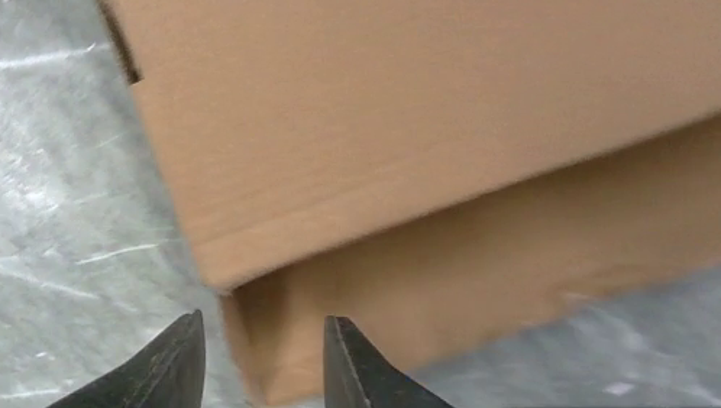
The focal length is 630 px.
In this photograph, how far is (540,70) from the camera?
183mm

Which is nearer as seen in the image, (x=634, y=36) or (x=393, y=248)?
(x=634, y=36)

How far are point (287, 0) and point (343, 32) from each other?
1.8 centimetres

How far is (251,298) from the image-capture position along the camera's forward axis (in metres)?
0.220

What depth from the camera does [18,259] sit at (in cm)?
22.6

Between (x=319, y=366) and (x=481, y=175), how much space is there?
0.089 m

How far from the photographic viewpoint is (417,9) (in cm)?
17.8

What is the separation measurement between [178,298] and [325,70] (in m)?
0.111

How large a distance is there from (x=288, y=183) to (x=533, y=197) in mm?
96

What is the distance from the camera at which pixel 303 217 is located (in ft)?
0.576

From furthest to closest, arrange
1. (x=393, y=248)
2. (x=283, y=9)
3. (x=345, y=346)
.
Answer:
(x=393, y=248) → (x=283, y=9) → (x=345, y=346)

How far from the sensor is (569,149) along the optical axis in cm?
18.5

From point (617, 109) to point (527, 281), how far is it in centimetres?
6.9

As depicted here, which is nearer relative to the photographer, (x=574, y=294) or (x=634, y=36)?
(x=634, y=36)

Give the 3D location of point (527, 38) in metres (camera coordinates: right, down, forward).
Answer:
(0.045, -0.045, 0.182)

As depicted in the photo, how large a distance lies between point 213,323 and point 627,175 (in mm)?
159

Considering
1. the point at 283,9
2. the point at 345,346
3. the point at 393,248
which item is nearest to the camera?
the point at 345,346

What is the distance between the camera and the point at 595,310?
25.5 cm

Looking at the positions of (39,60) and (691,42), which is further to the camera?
(39,60)

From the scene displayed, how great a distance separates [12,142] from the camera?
22.4cm

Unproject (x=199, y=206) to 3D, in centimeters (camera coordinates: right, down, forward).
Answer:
(-4.5, 0.1, 17.1)

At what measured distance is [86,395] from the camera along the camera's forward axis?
0.288 ft

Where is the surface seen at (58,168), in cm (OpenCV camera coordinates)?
(-11.4, -1.4, 22.7)
